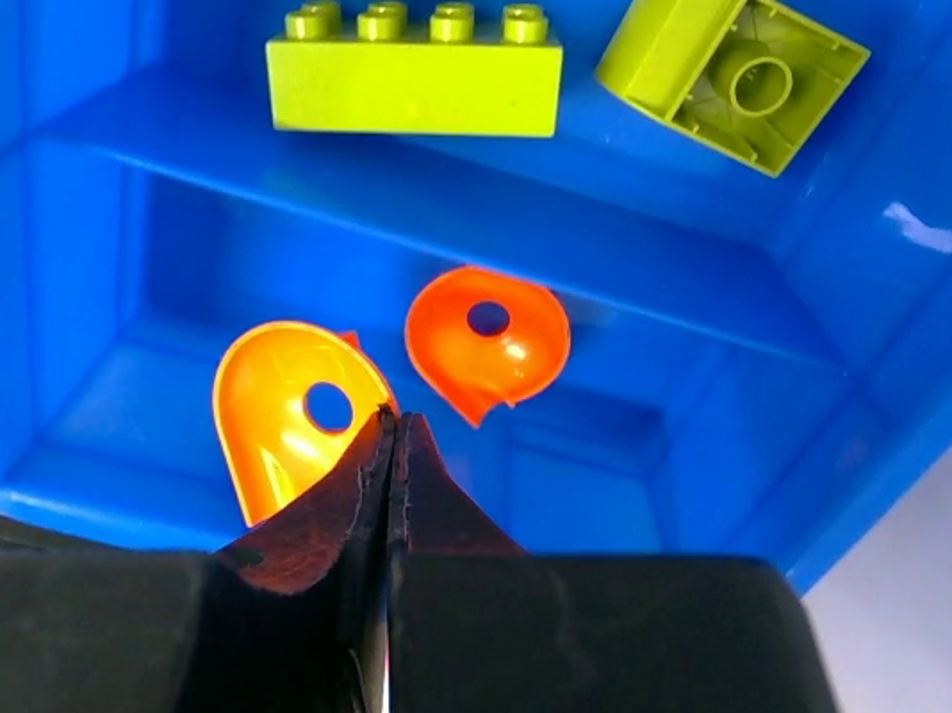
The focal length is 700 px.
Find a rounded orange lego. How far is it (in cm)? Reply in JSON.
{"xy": [485, 332], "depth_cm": 21.5}
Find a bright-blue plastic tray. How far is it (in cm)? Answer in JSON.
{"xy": [771, 373], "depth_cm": 18.3}
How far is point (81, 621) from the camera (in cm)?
3.2
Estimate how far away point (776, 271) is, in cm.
18.9
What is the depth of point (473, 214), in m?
0.164
